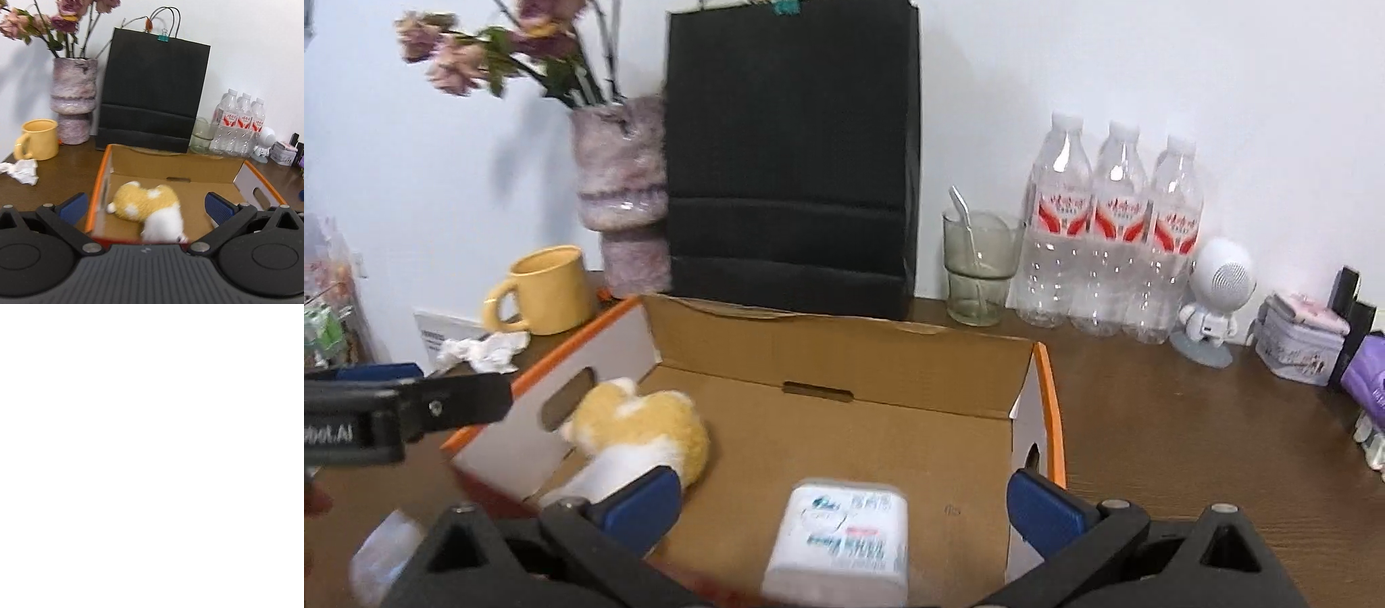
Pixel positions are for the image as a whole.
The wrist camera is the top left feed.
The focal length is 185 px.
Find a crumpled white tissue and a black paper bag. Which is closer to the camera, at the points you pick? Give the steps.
Crumpled white tissue: at (17, 171), depth ≈ 31.6 cm
Black paper bag: at (152, 92), depth ≈ 45.2 cm
Depths: 31.6 < 45.2
Closer: crumpled white tissue
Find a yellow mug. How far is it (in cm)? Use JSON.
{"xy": [38, 139], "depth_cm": 37.0}
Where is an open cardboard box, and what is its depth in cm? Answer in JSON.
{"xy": [172, 166], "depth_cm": 40.4}
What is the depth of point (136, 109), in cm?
46.6
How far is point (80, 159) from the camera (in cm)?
43.9
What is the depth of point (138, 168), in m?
0.400
